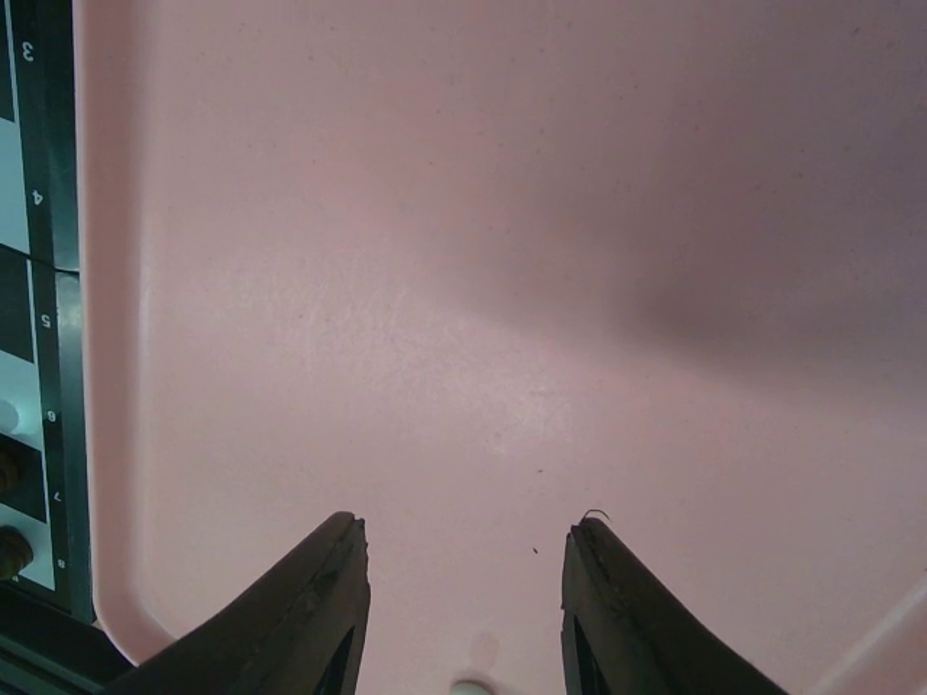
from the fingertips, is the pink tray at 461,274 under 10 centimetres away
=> Yep
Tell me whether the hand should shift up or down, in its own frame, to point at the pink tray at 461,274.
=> Up
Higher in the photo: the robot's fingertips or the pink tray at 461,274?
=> The pink tray at 461,274
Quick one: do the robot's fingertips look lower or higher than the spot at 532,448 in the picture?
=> Lower
